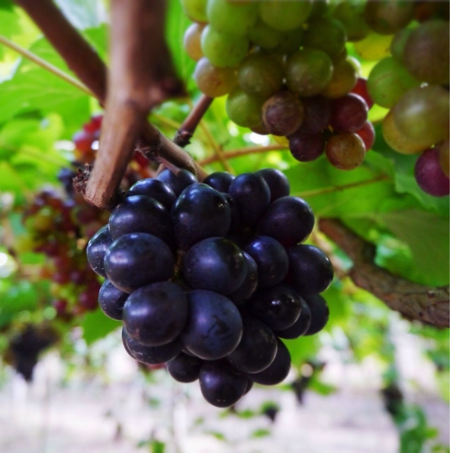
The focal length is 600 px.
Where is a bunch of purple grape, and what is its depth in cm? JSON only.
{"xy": [212, 277], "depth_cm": 20.4}
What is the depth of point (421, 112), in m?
0.200
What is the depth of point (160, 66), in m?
0.130
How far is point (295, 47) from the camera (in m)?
0.218
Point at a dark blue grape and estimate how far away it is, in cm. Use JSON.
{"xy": [212, 325], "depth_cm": 19.9}
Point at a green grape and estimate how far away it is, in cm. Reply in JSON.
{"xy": [428, 52], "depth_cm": 19.0}
